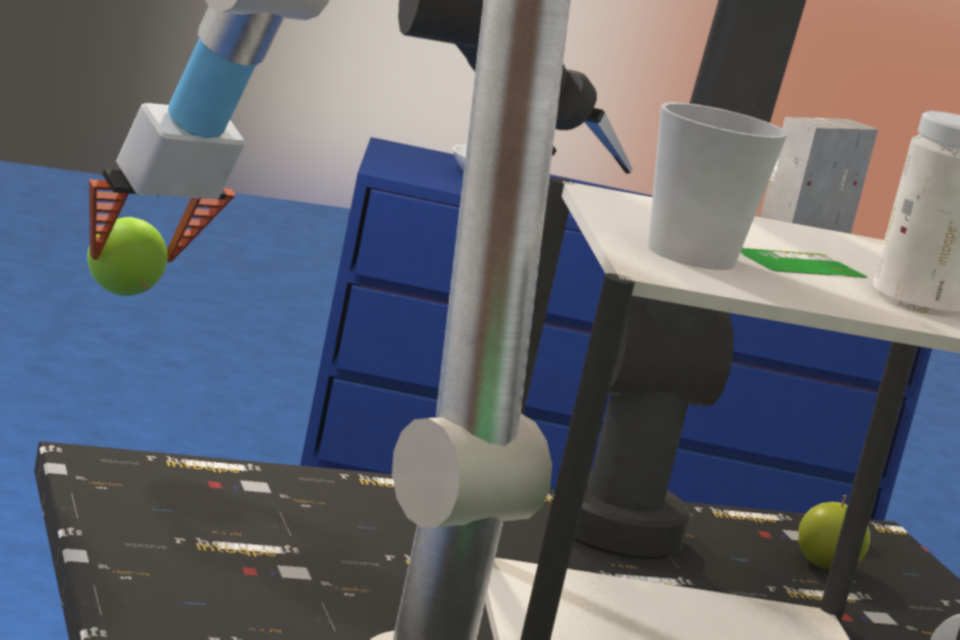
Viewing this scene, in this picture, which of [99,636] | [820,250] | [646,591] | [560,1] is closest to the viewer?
[560,1]

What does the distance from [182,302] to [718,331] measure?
11.125ft

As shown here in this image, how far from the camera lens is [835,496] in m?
3.260

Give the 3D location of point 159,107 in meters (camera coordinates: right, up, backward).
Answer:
(-0.251, 0.166, -1.652)

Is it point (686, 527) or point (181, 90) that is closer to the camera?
point (181, 90)

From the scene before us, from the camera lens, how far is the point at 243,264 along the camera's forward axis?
17.916ft

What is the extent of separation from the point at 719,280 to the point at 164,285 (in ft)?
12.619

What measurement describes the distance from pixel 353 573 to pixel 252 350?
3184 millimetres

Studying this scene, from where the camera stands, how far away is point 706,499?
326.5 centimetres

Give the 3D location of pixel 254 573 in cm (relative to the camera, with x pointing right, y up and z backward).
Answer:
(-17.0, -19.1, -158.7)

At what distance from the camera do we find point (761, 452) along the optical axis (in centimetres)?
324.3

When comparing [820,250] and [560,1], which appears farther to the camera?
[820,250]

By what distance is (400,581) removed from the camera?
5.349ft

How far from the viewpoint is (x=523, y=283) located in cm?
134.7

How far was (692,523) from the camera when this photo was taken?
6.211 ft

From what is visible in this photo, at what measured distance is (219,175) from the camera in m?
1.681

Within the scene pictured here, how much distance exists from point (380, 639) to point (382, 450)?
181.7cm
